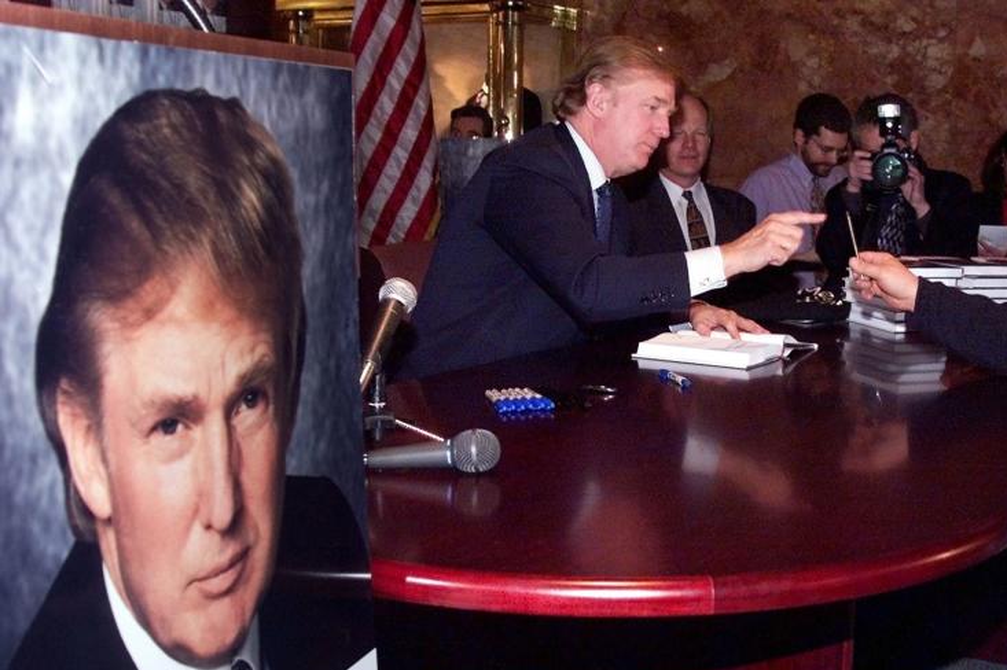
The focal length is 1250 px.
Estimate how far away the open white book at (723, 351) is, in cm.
249.2
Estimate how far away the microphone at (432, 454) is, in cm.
152.1
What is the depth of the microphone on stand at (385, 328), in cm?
172.2
